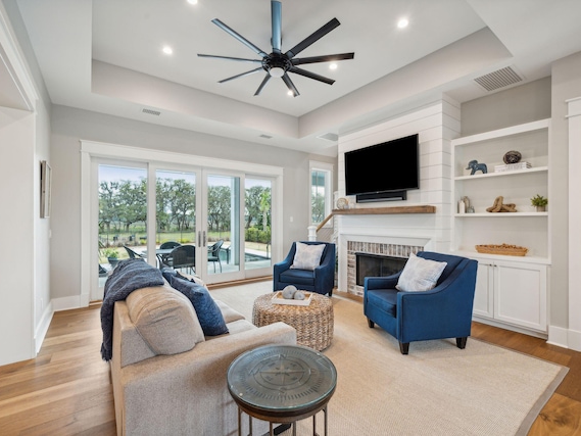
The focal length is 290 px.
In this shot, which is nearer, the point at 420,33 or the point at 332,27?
the point at 332,27

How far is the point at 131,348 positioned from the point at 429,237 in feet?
11.5

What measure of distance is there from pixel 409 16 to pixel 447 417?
11.2 feet

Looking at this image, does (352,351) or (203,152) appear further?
(203,152)

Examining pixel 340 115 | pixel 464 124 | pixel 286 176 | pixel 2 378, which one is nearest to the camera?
pixel 2 378

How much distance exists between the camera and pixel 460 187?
12.5ft

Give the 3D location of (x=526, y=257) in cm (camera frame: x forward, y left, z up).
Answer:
(307, -257, -43)

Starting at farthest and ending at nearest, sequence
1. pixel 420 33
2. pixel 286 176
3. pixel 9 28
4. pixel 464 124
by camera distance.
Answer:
pixel 286 176
pixel 464 124
pixel 420 33
pixel 9 28

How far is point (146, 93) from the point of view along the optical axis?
3.96m

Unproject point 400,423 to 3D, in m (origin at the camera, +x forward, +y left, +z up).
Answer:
(1.74, -0.68, -1.26)

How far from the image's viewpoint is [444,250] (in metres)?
3.66

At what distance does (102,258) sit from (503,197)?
5600 mm

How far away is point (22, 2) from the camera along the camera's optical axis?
2209 mm

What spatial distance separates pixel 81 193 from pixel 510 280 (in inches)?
220

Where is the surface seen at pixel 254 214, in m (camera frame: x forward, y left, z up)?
(5.80, 0.72, 0.06)

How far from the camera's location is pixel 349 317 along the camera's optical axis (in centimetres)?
359

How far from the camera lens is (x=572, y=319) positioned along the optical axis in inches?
107

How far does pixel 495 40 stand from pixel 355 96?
6.11 feet

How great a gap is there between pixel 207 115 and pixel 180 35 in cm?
142

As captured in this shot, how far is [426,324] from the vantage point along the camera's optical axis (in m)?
2.60

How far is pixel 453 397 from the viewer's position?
1983 millimetres

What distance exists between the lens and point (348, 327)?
3.25m
